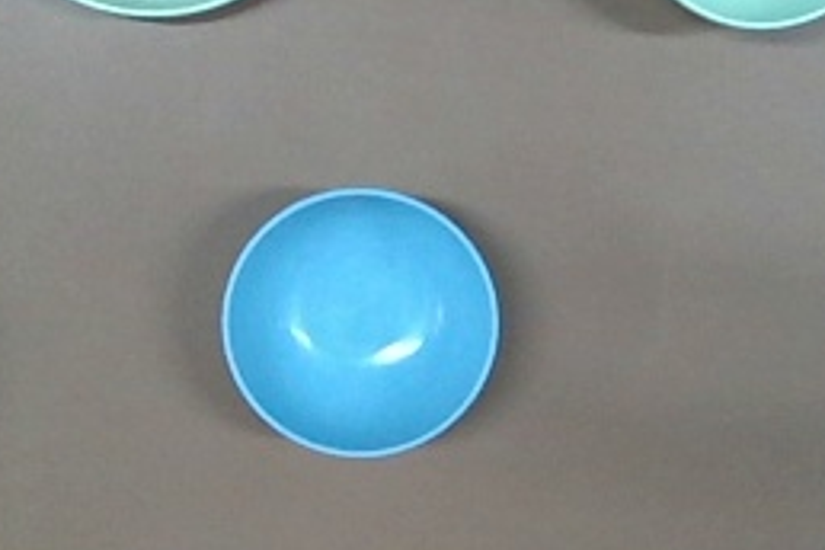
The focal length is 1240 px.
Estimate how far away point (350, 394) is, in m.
0.647
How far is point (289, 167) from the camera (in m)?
0.657
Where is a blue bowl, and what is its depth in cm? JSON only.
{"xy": [356, 321], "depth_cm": 65.3}
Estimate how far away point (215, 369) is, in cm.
67.2
